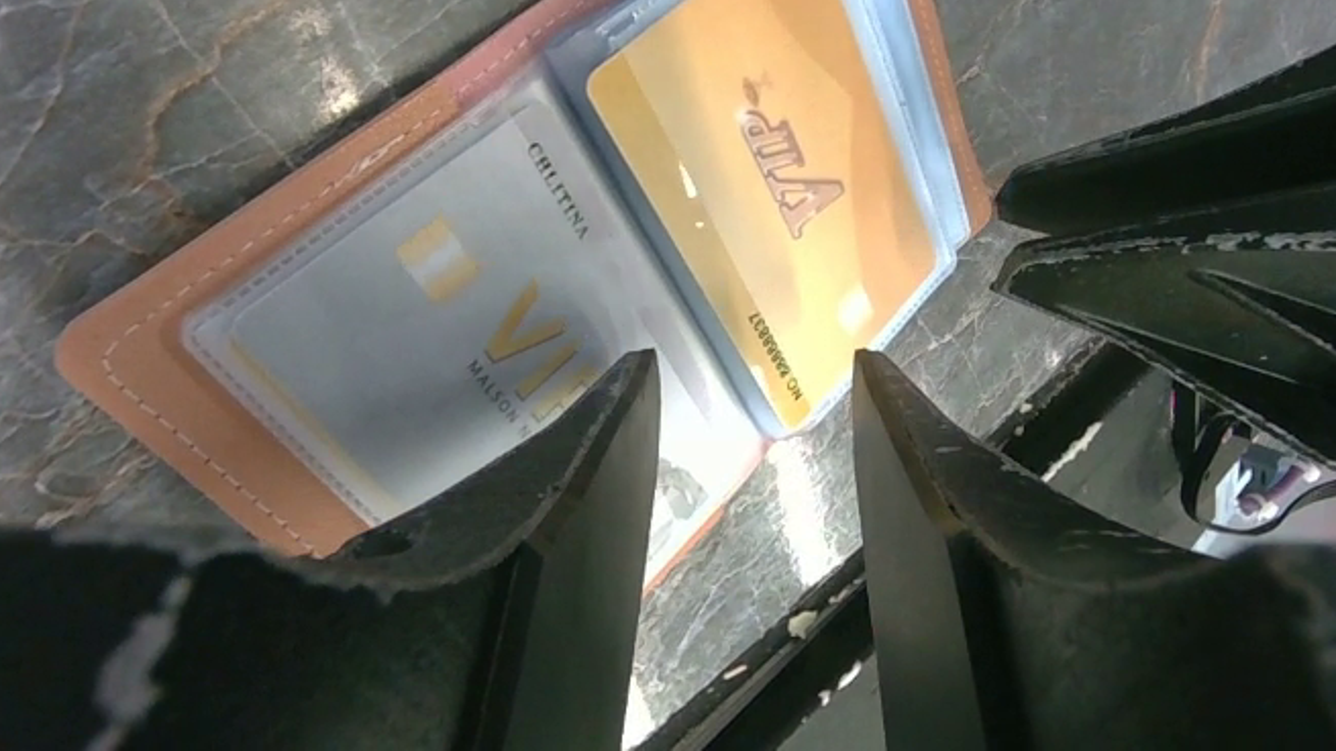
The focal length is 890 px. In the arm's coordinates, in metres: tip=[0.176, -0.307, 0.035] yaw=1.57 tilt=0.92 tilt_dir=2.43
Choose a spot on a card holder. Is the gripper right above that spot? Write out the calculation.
Card holder: pixel (131, 364)
Where the gripper would land: (682, 344)
Offset right in the image ≈ -0.083 m
Offset up in the image ≈ 0.014 m, after correcting for the viewing angle (in raw pixels, the point is below the landing spot)
Image right, in the arm's axes = (cos(yaw), sin(yaw)) = (cos(1.57), sin(1.57)) = (0.001, 1.000)
Image up, in the arm's axes = (-sin(yaw), cos(yaw)) = (-1.000, 0.001)
Move = offset right × image right + offset up × image up = -0.083 × (0.001, 1.000) + 0.014 × (-1.000, 0.001) = (-0.014, -0.083) m
Target = tip + move = (0.176, -0.307) + (-0.014, -0.083) = (0.162, -0.390) m
Distance to move = √((-0.014)² + (-0.083)²) = 0.084 m
Lined up (within 0.02 m)? 0.084 ≥ 0.02, so no
